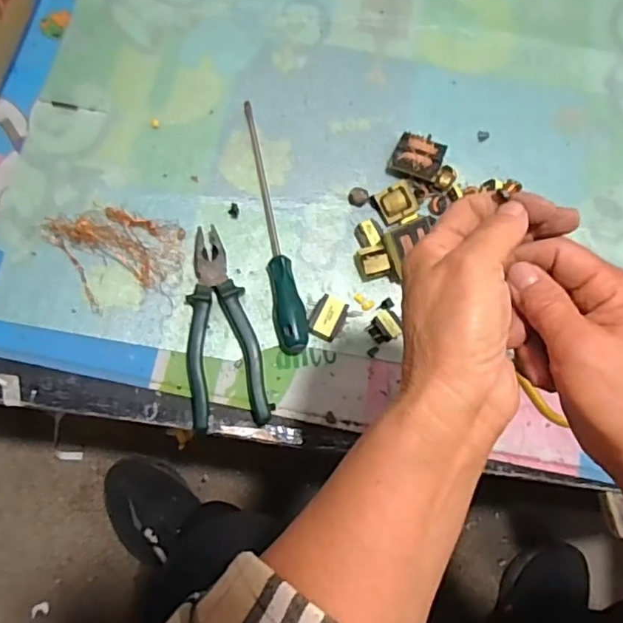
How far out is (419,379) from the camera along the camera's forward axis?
10.23 inches

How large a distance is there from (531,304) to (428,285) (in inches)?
2.58

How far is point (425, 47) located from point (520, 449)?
463 mm

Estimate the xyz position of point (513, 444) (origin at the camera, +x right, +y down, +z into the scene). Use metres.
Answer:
(0.190, 0.125, 0.553)

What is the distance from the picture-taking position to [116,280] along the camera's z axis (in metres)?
0.546

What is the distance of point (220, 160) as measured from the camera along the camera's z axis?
23.54 inches

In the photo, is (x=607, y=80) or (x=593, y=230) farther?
(x=607, y=80)

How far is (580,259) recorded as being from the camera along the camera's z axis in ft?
0.968

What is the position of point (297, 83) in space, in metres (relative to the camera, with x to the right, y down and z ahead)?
(-0.017, -0.264, 0.632)

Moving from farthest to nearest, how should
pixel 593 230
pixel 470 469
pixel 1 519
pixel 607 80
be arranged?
pixel 1 519 > pixel 607 80 > pixel 593 230 > pixel 470 469

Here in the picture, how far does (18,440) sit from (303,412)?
475 millimetres

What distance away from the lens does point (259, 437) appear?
539mm

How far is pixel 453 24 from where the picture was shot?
2.213 ft

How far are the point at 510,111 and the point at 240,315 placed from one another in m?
0.393

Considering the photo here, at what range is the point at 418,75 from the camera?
0.652 metres

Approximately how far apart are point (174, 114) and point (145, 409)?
0.325 metres

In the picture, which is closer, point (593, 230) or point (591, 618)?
point (593, 230)

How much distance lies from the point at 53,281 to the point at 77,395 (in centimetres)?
11.6

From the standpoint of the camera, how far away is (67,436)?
29.99 inches

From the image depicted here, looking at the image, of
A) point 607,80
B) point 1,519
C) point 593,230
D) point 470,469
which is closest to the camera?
point 470,469

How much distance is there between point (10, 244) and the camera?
0.539m

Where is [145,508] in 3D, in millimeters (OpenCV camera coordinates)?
(-211, 248, 709)

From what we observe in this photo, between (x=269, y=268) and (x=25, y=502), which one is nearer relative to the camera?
(x=269, y=268)
